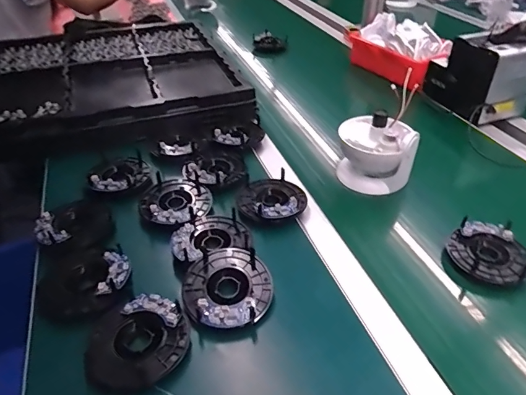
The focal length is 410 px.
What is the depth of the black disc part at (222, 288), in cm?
48.0
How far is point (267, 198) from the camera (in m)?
0.60
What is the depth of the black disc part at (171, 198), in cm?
60.0
